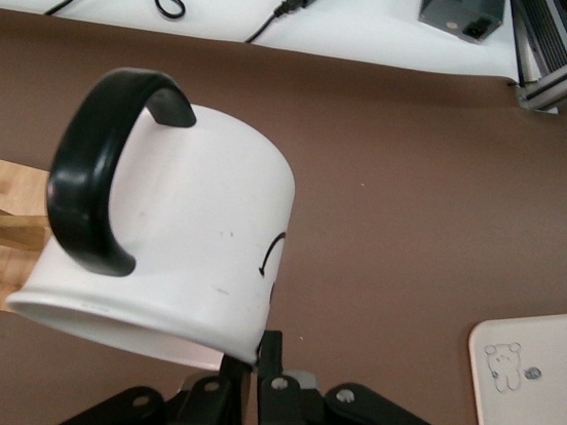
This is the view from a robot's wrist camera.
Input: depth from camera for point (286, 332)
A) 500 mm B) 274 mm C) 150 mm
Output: A)
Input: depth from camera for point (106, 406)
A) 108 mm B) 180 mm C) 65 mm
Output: A)
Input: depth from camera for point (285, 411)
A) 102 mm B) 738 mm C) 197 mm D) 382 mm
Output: A)
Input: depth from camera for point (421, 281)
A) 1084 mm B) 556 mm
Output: B)
